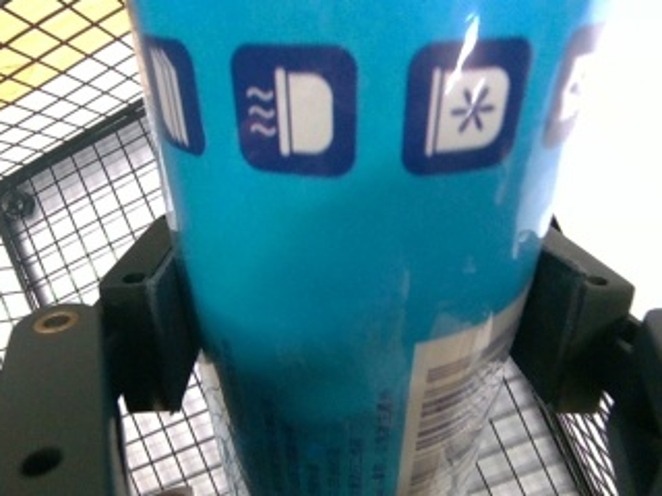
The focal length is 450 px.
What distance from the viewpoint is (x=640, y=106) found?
7.57 inches

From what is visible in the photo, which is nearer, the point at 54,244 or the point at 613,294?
the point at 613,294

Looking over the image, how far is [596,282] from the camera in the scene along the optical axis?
0.078 metres

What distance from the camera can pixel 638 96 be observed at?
7.57 inches

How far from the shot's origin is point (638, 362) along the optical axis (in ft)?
0.233

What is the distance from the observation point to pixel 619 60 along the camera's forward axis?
19.3cm

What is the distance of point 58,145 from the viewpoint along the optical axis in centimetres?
21.2

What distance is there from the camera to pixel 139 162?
0.210 meters

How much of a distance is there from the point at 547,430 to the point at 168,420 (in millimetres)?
174

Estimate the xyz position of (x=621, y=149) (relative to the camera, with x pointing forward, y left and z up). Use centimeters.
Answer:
(19.4, -12.3, 4.2)

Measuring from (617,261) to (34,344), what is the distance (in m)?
0.212

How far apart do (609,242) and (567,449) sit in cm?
9.2

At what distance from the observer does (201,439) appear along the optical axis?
214 millimetres

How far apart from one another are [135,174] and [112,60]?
0.182 ft

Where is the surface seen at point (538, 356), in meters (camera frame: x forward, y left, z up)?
(0.089, -0.041, -0.021)

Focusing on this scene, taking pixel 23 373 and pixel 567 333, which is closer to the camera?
pixel 23 373

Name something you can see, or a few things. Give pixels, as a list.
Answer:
- pack (344, 257)
